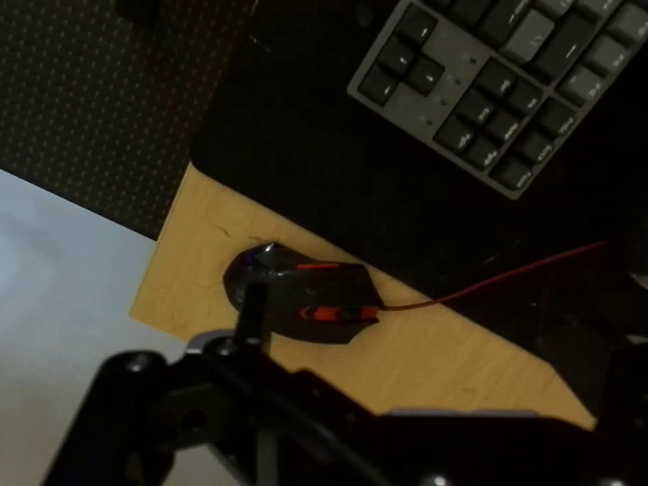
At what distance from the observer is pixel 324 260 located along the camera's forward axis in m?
0.374

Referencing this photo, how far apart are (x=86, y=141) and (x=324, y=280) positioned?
1.018 metres

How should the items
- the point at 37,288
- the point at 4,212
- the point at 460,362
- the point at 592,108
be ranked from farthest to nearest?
the point at 4,212
the point at 37,288
the point at 460,362
the point at 592,108

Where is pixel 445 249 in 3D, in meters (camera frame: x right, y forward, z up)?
(0.089, 0.365, -0.005)

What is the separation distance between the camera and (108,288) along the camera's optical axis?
3.202 ft

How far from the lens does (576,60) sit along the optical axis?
28.1 centimetres

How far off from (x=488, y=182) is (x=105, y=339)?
0.741 meters

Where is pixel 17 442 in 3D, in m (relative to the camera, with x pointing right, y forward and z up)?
(-0.380, 0.609, -0.247)

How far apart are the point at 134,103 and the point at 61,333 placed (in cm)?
56.0

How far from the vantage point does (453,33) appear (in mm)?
288

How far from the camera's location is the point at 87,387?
2.408ft

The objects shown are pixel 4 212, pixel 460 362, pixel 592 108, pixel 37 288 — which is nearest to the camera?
pixel 592 108

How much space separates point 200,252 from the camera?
14.87 inches

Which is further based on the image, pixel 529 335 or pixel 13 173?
pixel 13 173

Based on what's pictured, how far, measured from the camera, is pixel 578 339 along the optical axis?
0.139 m

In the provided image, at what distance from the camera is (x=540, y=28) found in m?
0.276

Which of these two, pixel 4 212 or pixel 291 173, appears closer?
pixel 291 173

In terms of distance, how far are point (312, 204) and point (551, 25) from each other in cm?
18.1

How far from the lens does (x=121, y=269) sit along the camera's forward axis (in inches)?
41.65

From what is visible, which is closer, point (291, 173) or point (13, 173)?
point (291, 173)

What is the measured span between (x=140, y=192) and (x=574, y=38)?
3.599 feet

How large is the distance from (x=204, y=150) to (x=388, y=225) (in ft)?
0.463

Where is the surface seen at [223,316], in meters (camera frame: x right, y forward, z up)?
(-0.081, 0.398, -0.059)
